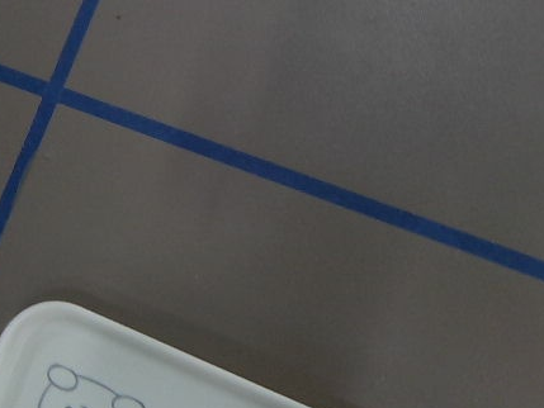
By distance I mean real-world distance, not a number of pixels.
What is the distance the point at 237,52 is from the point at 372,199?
117mm

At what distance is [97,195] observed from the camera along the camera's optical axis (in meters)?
0.341

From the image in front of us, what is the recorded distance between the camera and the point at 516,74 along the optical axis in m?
0.341

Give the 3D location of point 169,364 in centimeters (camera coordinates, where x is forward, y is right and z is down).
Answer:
(33.0, -5.8, 9.0)

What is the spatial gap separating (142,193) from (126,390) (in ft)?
0.367

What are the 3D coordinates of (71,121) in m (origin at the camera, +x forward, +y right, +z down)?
(0.344, -0.121, -0.050)

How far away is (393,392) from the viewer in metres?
0.330

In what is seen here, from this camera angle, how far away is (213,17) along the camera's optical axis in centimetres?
34.7

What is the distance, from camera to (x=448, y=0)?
1.133 feet

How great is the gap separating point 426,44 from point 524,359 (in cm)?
18.2

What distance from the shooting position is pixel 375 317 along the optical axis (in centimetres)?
33.3

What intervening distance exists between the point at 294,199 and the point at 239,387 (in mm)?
108

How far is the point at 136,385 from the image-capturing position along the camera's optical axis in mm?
329

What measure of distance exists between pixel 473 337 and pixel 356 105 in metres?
0.143

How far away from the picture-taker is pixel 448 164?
338mm

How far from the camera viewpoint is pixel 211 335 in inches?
13.13

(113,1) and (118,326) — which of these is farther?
(113,1)

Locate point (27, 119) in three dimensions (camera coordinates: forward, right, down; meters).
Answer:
(0.345, -0.149, -0.051)

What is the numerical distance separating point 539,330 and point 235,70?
22.2 centimetres
